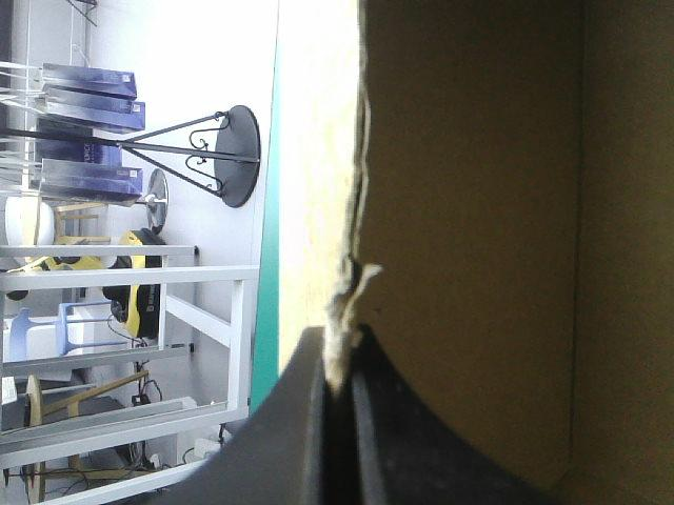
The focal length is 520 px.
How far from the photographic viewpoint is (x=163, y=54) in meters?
3.541

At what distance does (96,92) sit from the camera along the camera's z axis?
2310 mm

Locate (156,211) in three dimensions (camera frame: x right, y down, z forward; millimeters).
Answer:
(-1180, -99, 3499)

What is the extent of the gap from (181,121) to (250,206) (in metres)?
1.034

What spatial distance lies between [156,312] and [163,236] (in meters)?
0.569

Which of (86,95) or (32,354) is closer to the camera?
(86,95)

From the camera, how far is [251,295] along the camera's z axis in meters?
2.263

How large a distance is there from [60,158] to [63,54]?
2.382 metres

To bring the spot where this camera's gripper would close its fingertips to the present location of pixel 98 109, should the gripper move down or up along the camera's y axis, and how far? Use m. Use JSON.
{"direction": "up", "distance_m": 0.552}

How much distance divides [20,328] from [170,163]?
1.441m

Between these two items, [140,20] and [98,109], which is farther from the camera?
[140,20]

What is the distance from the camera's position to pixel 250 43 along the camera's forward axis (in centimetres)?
256.4

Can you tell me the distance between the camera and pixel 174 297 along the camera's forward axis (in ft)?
9.790

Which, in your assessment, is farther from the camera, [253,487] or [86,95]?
[86,95]

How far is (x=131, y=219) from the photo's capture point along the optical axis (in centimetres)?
385.5

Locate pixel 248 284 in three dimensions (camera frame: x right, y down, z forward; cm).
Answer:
(-36.6, 25.1, 224.7)

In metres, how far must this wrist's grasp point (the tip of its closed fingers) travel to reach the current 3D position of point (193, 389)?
2.981

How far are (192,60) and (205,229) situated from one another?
104.3cm

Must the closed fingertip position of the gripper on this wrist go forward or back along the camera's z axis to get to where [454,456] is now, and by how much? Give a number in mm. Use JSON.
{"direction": "back", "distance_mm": 52}

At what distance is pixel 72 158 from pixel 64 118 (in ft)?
0.667

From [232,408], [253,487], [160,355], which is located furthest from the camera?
[160,355]

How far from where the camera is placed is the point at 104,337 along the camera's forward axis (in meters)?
3.590

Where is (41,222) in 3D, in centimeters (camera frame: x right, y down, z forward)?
(-184.7, -2.7, 333.8)

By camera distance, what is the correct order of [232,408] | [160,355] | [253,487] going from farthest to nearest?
[160,355], [232,408], [253,487]

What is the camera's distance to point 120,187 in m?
2.538

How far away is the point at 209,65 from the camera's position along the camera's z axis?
2.945m

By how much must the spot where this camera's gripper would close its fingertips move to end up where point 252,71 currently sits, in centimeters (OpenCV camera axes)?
(-39.2, -78.9, 241.5)
